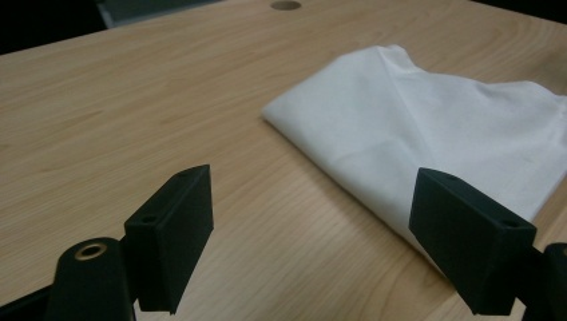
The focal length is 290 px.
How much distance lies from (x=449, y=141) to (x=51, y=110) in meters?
0.344

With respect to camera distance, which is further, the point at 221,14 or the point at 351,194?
the point at 221,14

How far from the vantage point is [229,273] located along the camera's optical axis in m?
0.160

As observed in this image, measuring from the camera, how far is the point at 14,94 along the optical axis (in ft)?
0.941

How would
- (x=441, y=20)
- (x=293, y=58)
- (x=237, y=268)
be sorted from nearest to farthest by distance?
(x=237, y=268), (x=293, y=58), (x=441, y=20)

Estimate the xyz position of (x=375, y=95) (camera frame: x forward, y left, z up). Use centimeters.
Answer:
(22.6, -7.1, 5.1)

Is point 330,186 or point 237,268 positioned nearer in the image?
point 237,268

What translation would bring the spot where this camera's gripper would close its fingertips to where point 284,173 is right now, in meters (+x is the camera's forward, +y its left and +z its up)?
(0.098, 0.009, -0.001)

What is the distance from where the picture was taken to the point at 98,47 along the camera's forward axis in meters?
0.360

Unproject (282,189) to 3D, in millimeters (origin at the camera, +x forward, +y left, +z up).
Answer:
(201, 1, -19)

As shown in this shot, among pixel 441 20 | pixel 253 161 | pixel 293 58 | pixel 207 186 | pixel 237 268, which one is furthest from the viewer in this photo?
pixel 441 20

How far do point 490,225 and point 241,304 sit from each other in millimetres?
124

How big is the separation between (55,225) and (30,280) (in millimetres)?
35

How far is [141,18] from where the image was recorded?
162.3cm

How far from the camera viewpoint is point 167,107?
26.9 centimetres

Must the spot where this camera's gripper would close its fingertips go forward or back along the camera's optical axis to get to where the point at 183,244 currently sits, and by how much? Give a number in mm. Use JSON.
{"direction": "back", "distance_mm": 37}

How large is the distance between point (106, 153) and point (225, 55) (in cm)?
18.0

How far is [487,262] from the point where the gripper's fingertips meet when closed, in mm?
63

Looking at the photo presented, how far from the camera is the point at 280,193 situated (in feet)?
0.651

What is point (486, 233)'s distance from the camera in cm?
6.4

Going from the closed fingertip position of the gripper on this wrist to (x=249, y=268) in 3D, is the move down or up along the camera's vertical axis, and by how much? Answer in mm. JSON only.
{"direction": "down", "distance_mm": 53}

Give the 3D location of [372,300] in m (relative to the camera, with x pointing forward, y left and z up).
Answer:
(0.150, -0.046, -0.072)

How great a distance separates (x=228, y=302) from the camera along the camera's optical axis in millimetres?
149

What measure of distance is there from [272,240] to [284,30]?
0.317 m

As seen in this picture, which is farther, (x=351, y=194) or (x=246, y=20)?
(x=246, y=20)

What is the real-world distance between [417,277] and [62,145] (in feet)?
0.902

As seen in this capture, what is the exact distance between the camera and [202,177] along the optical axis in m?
0.092
